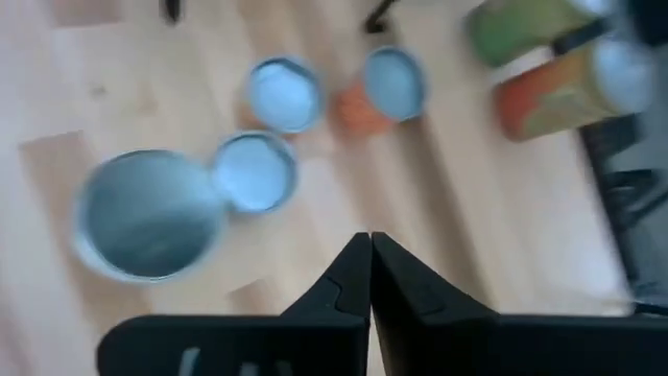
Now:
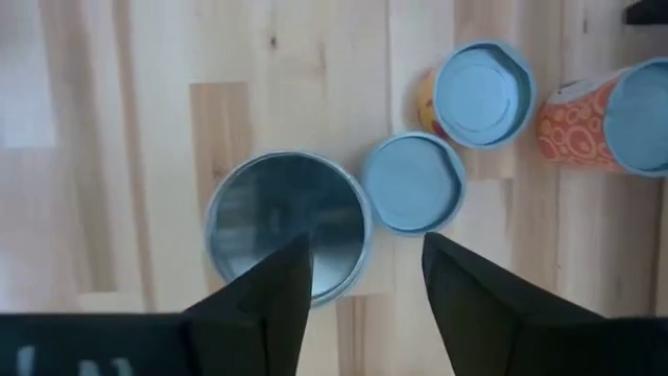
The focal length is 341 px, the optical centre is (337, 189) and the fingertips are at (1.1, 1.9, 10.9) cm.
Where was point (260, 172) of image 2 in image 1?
[114, 179]
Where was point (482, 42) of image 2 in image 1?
[270, 58]
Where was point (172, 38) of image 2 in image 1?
out of view
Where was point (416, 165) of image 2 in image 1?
[254, 157]
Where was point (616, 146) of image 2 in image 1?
[381, 106]
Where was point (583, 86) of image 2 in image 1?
[352, 74]
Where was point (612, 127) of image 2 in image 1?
[373, 94]
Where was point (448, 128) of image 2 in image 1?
[268, 122]
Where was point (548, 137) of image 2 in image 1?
[347, 115]
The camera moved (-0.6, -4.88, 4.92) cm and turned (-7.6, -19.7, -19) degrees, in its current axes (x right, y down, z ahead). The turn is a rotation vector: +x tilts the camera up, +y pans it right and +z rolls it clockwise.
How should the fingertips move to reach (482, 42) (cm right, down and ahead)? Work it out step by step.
Match in image 1: (270, 58)
Lens distortion: small
With the camera's turn undone = (270, 58) rotated by (7.6, 19.7, 19) degrees = (444, 5)
Parallax in x = 444 - 482 = -38 px
Pixels from centre = 444 - 337 = 107 px
Depth = (focal length * move right - pixels from centre * move ahead) / parallax = (341 * (-0.6) - 107 * 4.92) / (-38) = (-204.6 - 526.44) / (-38) = -731.04 / (-38) = 19.2 cm
Right of the camera = (x - centre x) * depth / focal length = (482 - 337) * 19.2 / 341 = 8.2 cm
Down from the camera = (y - centre y) * depth / focal length = (42 - 189) * 19.2 / 341 = -8.3 cm
From the fingertips = (right, down, depth) - fingertips = (8.2, -8.3, 19.2) - (1.1, 1.9, 10.9) = (7.1, -10.2, 8.3) cm
Between the fingers? no
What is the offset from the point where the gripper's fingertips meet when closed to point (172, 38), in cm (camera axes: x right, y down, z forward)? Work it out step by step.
Match in image 1: out of view, so can't triangulate
Depth: about 22.0 cm
Right of the camera: about -10.8 cm
Down from the camera: about -9.9 cm
From the fingertips = (right, down, depth) - fingertips = (-10.8, -9.9, 22.0) - (1.1, 1.9, 10.9) = (-11.9, -11.8, 11.1) cm
Between the fingers? no
